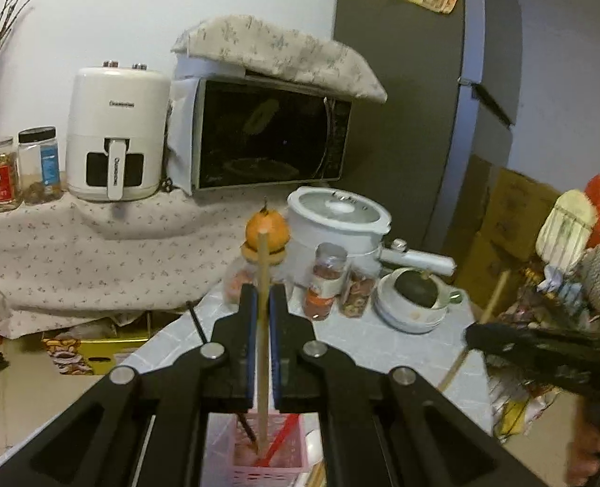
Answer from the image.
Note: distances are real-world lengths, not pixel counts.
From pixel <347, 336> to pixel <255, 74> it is 569 millimeters.
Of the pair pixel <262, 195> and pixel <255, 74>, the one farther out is pixel <262, 195>.
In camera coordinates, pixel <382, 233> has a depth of 561 millimeters.
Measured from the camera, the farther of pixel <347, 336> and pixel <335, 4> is pixel <335, 4>.
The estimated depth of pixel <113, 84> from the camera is 413 millimeters.
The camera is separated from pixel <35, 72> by 414 millimeters.
